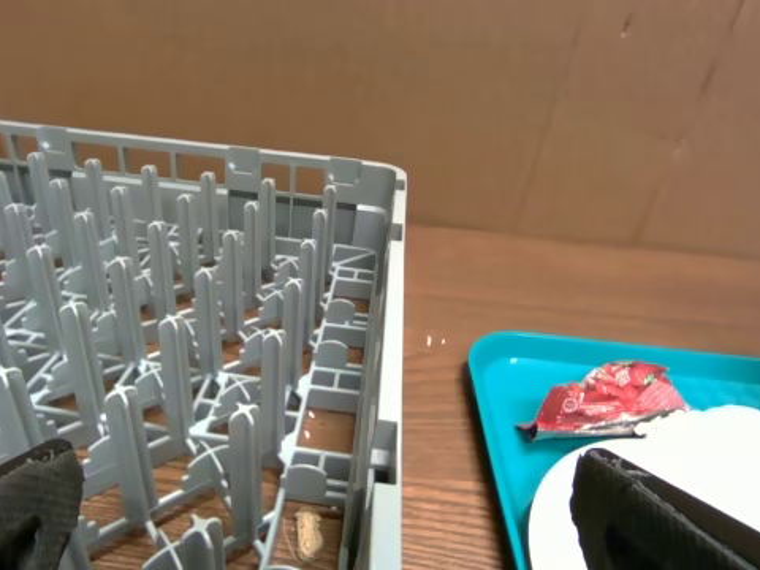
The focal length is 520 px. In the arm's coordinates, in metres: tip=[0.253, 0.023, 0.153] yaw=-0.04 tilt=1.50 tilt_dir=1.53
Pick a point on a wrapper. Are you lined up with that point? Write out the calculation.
Wrapper: pixel (607, 401)
Spot straight below the gripper: below the picture
Offset right in the picture ≈ 0.195 m
Offset up in the picture ≈ 0.186 m
Picture right, in the arm's axes = (cos(yaw), sin(yaw)) = (cos(-0.04), sin(-0.04)) = (0.999, -0.040)
Picture up, in the arm's axes = (-sin(yaw), cos(yaw)) = (0.040, 0.999)
Move = offset right * picture right + offset up * picture up = 0.195 * (0.999, -0.040) + 0.186 * (0.040, 0.999) = (0.202, 0.178) m
Goal = tip + move = (0.253, 0.023) + (0.202, 0.178) = (0.455, 0.201) m
Distance to move = sqrt(0.202^2 + 0.178^2) = 0.269 m
Lined up (within 0.02 m)? 0.269 >= 0.02, so no
